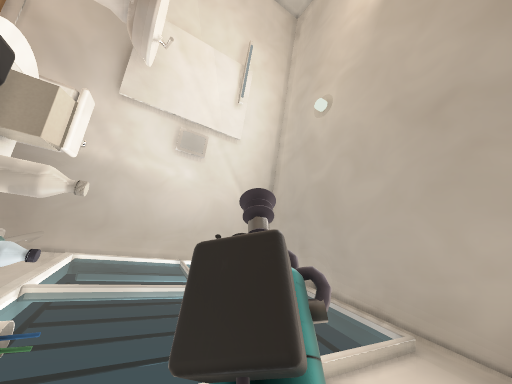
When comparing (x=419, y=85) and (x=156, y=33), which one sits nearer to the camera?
(x=419, y=85)

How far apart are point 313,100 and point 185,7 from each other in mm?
1673

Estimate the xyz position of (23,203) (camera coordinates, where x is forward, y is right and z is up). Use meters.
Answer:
(1.402, -1.635, -0.081)

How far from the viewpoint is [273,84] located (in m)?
2.614

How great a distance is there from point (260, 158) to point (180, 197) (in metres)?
1.033

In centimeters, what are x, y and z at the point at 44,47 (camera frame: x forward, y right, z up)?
(152.6, -161.9, 110.6)

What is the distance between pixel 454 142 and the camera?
104.7 cm

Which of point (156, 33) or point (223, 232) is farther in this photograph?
point (223, 232)

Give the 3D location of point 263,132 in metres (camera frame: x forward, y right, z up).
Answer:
(2.471, 0.093, 0.737)

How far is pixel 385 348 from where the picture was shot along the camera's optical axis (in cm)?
73.6

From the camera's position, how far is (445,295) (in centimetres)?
94.7

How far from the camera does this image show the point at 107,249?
5.290 feet

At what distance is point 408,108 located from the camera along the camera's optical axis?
128.7 cm

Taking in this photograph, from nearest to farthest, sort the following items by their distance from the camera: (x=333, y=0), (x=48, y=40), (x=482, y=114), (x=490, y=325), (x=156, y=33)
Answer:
(x=490, y=325) → (x=482, y=114) → (x=156, y=33) → (x=48, y=40) → (x=333, y=0)

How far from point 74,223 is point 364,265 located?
83.61 inches

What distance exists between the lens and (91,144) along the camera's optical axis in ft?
5.310

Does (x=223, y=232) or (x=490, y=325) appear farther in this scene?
(x=223, y=232)

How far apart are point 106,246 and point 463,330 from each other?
2.248 m

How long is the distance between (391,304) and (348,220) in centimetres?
55.6

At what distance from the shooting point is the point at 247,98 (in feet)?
7.688

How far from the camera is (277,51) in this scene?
269.7cm

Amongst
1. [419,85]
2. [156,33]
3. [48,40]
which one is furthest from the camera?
[48,40]

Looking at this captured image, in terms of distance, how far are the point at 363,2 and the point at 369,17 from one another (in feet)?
0.829
